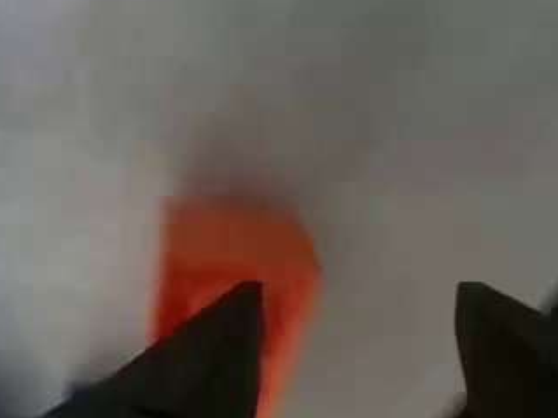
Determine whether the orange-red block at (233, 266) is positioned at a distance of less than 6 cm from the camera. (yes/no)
no

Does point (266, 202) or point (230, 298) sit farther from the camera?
point (266, 202)

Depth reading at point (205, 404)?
6.9 cm

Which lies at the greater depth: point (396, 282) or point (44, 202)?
point (396, 282)

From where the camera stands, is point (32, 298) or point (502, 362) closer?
point (502, 362)

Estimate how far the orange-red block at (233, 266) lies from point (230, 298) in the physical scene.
2.3 cm

